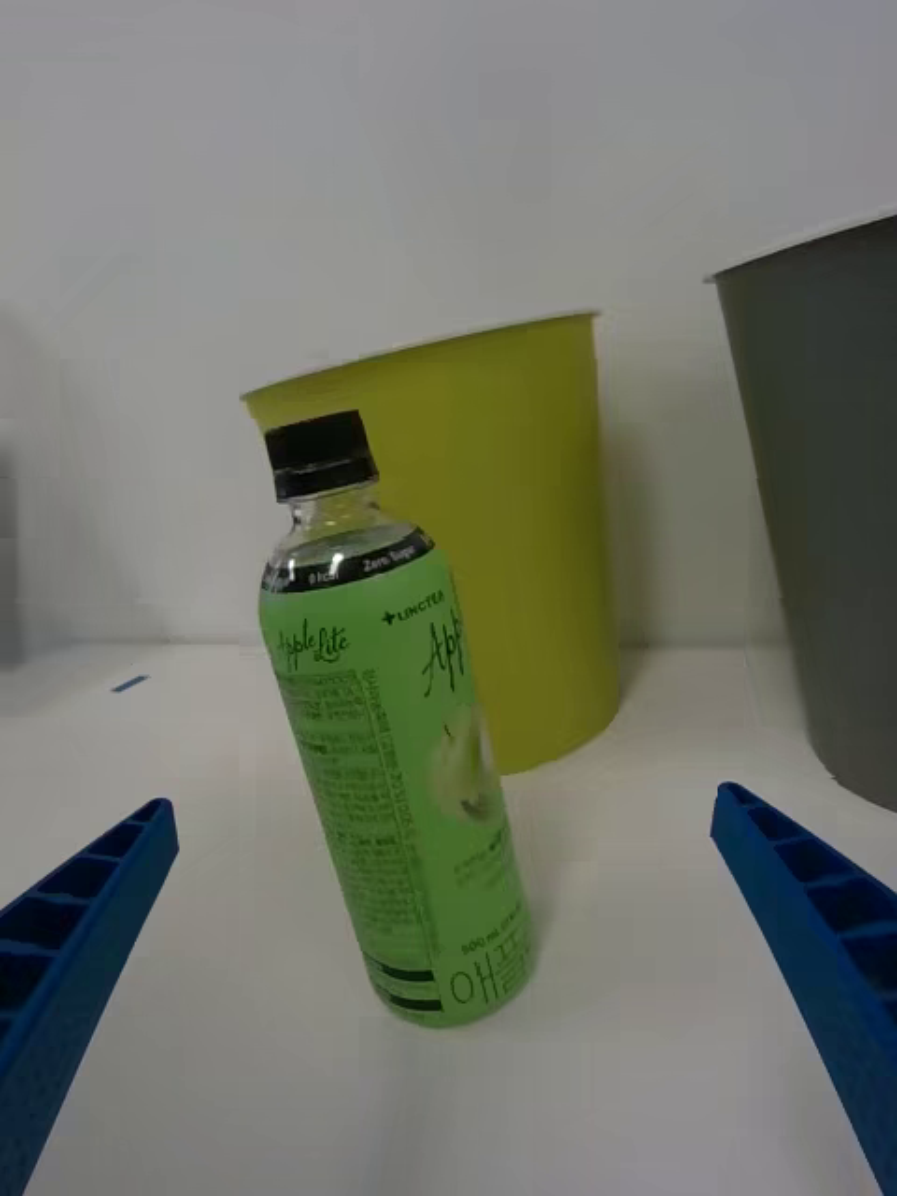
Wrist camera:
**Find which of the bright green plastic bottle and the light green bin at (501, 541) lies farther from the camera.**
The light green bin is farther.

**Is the width of the bright green plastic bottle above 4 centimeters? Answer yes or no.**
Yes.

**Before I go further, how long is the bright green plastic bottle (cm)?**
Estimated 20.7 centimeters.

